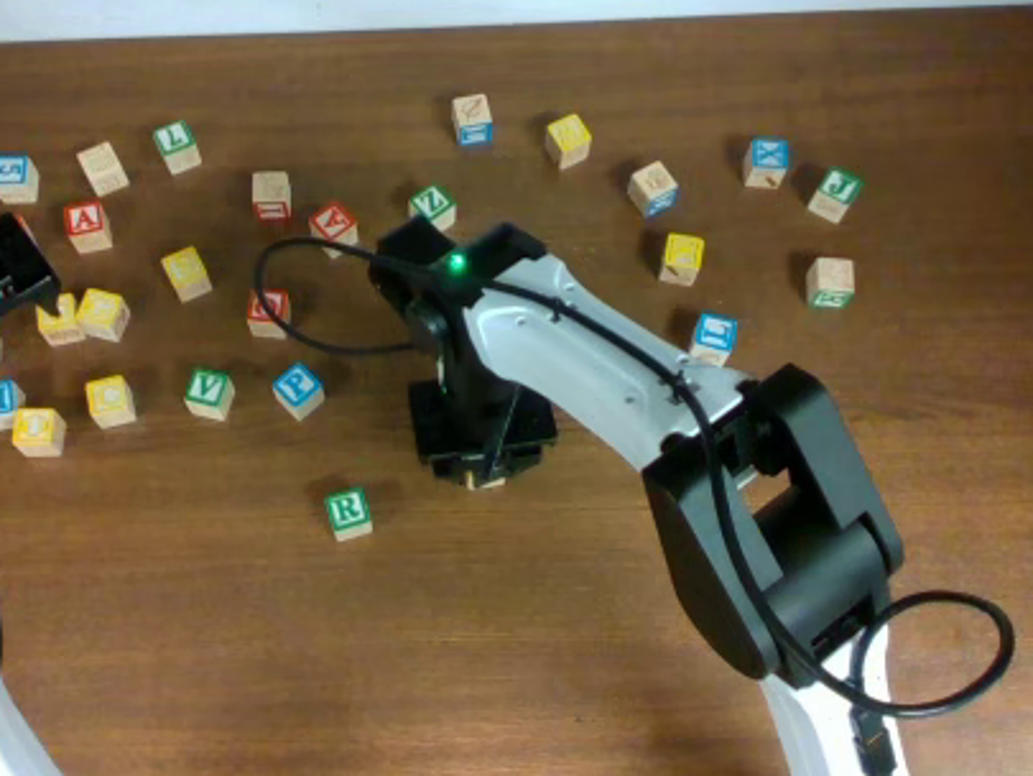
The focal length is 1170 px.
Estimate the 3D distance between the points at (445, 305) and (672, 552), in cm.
20.8
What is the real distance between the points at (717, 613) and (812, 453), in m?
0.088
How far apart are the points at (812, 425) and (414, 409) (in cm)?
36.7
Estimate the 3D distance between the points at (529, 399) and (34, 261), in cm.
35.2
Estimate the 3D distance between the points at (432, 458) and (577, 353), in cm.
24.6
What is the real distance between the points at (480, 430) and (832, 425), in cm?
31.5
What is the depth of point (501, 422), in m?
0.800
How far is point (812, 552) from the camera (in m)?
0.536
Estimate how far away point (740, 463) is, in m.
0.557
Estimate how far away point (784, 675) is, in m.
0.554
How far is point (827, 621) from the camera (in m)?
0.540
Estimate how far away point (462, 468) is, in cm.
83.5
